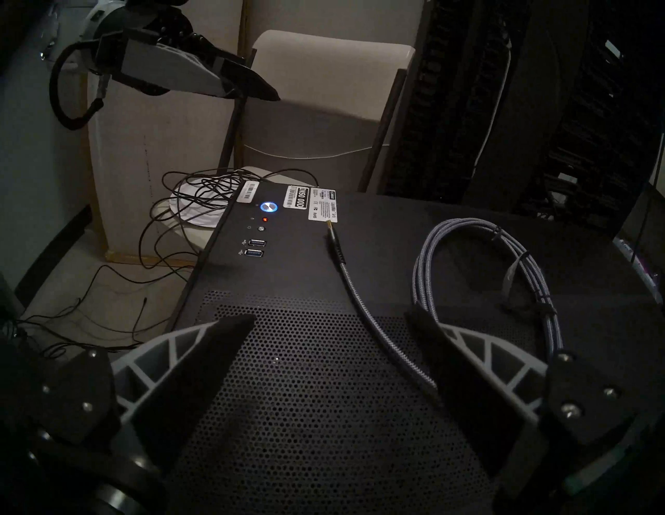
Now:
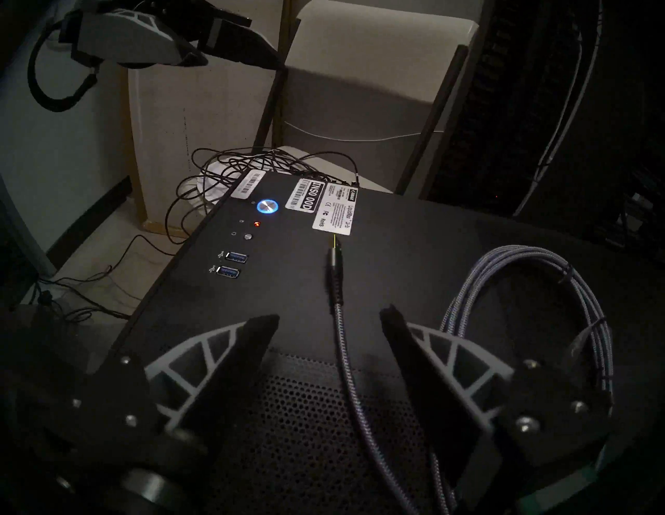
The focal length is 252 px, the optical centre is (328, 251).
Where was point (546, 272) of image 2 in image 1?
[483, 236]
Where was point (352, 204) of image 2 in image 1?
[334, 201]
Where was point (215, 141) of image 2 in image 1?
[178, 165]
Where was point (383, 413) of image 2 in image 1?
[387, 326]
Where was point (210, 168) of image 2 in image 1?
[182, 190]
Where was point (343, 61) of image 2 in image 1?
[298, 87]
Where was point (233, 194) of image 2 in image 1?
[238, 200]
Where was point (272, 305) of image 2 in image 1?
[294, 270]
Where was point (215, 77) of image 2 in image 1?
[175, 105]
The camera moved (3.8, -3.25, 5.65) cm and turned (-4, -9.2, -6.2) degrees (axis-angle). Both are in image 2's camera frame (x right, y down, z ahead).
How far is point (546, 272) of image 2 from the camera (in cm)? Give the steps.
Same point in image 1: (483, 236)
Lens distortion: too large to triangulate
Depth ≈ 19.3 cm
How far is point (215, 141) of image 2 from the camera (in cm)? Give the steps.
Same point in image 1: (178, 165)
Lens distortion: too large to triangulate
Depth ≈ 87.8 cm
